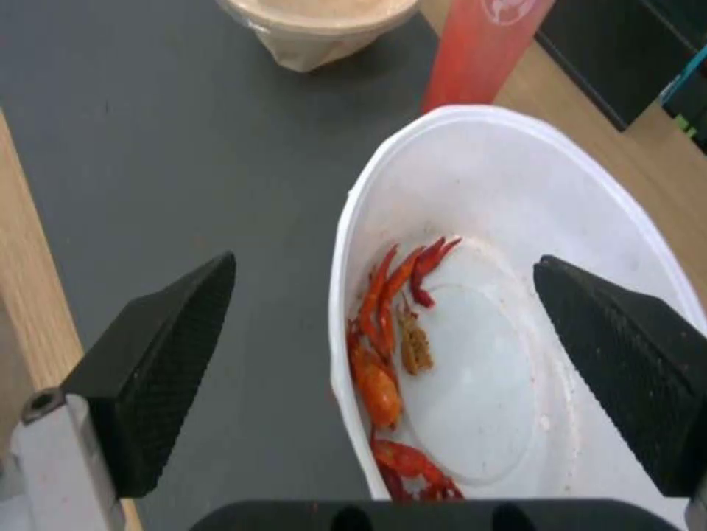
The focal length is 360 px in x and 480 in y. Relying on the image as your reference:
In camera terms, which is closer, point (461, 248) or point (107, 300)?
point (107, 300)

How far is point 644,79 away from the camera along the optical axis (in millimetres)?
394

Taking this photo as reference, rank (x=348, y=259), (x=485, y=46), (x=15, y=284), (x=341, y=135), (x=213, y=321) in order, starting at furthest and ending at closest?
(x=341, y=135) > (x=485, y=46) > (x=15, y=284) > (x=348, y=259) > (x=213, y=321)

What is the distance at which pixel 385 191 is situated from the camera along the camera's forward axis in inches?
8.95

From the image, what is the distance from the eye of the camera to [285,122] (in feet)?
1.028

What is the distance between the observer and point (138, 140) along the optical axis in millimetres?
274

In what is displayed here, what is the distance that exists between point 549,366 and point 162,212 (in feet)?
1.009

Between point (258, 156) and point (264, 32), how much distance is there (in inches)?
3.01

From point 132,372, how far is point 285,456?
0.169 meters

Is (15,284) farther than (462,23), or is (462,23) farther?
(462,23)

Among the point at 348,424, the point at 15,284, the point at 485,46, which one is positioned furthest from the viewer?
the point at 485,46

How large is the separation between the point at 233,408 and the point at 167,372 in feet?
0.517

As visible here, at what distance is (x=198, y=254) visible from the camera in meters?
0.254

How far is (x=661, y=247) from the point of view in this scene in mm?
233

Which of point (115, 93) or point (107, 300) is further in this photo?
point (115, 93)

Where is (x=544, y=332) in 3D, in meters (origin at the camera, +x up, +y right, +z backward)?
(-0.041, 0.153, -0.288)

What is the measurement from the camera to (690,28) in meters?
0.363

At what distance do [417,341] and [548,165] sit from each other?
131 millimetres

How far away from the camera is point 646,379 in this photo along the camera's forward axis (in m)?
0.077

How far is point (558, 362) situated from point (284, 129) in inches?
10.49

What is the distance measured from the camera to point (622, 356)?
0.084m

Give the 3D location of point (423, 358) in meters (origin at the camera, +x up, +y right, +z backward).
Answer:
(-0.051, 0.049, -0.257)

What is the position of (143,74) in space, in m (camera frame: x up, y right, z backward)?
(0.119, -0.177, -0.296)
